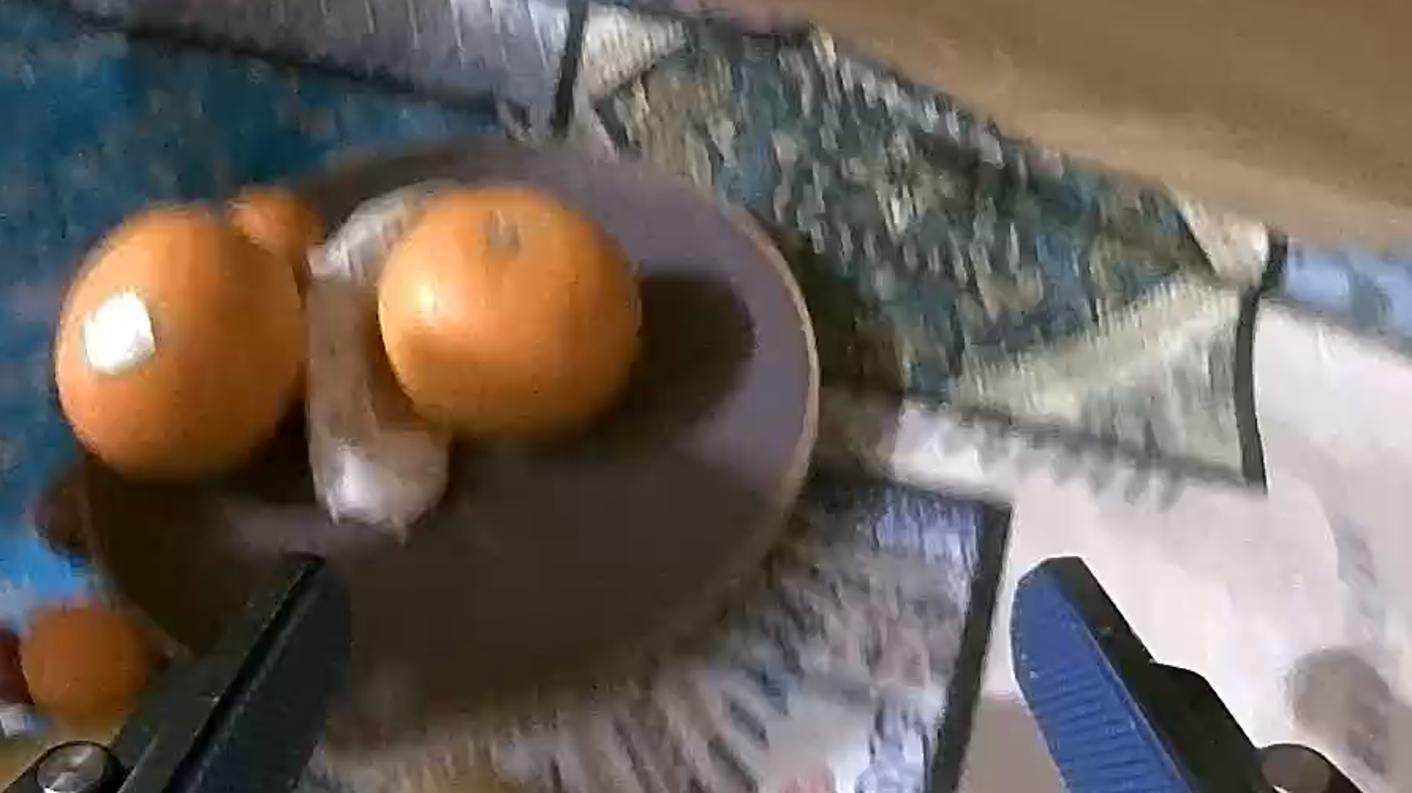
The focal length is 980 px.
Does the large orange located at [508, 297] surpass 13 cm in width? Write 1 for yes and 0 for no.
0
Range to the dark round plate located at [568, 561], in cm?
21.4 cm.
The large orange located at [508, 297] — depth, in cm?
21.5 cm.
